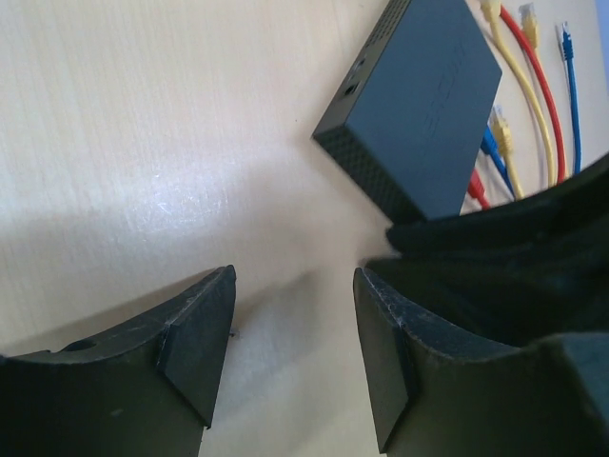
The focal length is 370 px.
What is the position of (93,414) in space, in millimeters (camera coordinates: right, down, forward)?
(-34, 29, 58)

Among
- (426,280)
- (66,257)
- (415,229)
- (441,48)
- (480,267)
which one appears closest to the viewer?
(66,257)

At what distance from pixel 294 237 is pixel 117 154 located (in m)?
0.082

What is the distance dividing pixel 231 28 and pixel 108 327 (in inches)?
5.25

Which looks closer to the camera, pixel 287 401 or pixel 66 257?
pixel 66 257

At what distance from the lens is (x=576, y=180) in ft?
0.517

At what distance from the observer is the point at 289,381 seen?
0.169 meters

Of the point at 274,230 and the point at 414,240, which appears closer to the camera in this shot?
the point at 274,230

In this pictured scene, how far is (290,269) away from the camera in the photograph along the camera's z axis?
6.87 inches

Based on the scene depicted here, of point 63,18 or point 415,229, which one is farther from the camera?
point 415,229

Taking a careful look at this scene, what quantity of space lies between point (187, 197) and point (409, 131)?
123mm

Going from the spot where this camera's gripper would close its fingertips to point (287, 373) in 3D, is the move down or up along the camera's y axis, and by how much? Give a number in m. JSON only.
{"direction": "down", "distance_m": 0.047}

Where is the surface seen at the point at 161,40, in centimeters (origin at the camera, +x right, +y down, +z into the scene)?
(-5.7, -7.5, 14.4)

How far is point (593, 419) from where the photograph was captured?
31 mm

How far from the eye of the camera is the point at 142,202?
13.5cm

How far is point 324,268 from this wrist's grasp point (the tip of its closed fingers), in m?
0.041

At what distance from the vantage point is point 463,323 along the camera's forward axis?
163mm

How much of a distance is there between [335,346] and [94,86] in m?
0.152

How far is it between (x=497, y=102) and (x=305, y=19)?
0.715 ft

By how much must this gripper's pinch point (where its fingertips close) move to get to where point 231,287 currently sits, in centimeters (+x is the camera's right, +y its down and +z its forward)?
(-2.4, 0.5, -0.3)

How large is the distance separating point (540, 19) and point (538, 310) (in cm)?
41.9

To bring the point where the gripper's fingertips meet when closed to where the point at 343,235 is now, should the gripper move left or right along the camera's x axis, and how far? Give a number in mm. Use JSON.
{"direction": "right", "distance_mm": 25}

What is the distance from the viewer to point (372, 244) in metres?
0.211

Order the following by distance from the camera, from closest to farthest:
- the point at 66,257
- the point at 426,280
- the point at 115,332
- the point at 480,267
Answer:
the point at 115,332
the point at 66,257
the point at 480,267
the point at 426,280

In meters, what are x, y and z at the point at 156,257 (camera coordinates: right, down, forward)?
(-0.056, 0.009, 0.137)

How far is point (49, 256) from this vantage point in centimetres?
11.6

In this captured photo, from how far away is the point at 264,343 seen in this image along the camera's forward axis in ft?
0.534
